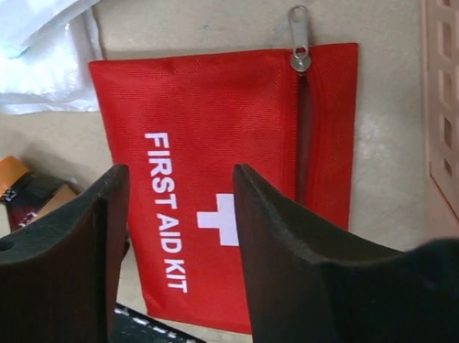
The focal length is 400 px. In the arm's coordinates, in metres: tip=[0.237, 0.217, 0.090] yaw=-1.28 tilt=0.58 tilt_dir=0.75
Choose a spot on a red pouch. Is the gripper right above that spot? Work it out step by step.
Red pouch: pixel (202, 114)
Spot straight below the gripper: (216, 115)
Gap right in the image ≈ -0.009 m
Gap up in the image ≈ -0.001 m
Image right, in the arm's axes = (cos(yaw), sin(yaw)) = (cos(-1.28), sin(-1.28)) = (0.287, -0.958)
Image up, in the arm's axes = (-sin(yaw), cos(yaw)) = (0.958, 0.287)
Move = gap right × image right + gap up × image up = -0.009 × (0.287, -0.958) + (-0.001) × (0.958, 0.287) = (-0.004, 0.008) m
Target = tip + move = (0.237, 0.217) + (-0.004, 0.008) = (0.233, 0.225) m
Distance to move = √((-0.004)² + 0.008²) = 0.009 m
Lined up (within 0.02 m)? 0.009 < 0.02, so yes
